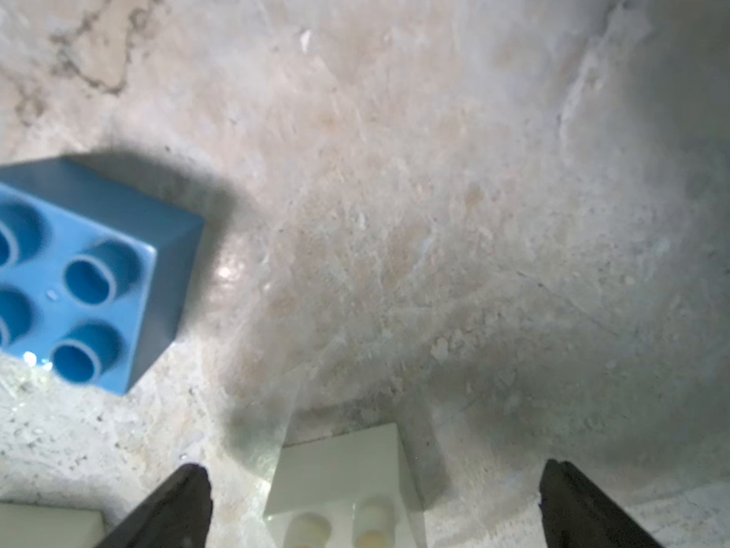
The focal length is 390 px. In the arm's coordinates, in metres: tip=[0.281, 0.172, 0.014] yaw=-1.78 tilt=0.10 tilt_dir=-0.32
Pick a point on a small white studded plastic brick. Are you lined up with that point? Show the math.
Small white studded plastic brick: pixel (344, 519)
Going straight down, the gripper lands at: (370, 483)
Gap right in the picture: about -0.005 m
Gap up in the picture: about 0.000 m
Picture right, in the arm's axes = (cos(yaw), sin(yaw)) = (cos(-1.78), sin(-1.78)) = (-0.208, -0.978)
Picture up, in the arm's axes = (-sin(yaw), cos(yaw)) = (0.978, -0.208)
Move = gap right * picture right + gap up * picture up = -0.005 * (-0.208, -0.978) + 0.000 * (0.978, -0.208) = (0.001, 0.005) m
Target = tip + move = (0.281, 0.172) + (0.001, 0.005) = (0.282, 0.177) m
Distance to move = sqrt(0.001^2 + 0.005^2) = 0.005 m
Lined up (within 0.02 m)? 0.005 < 0.02, so yes
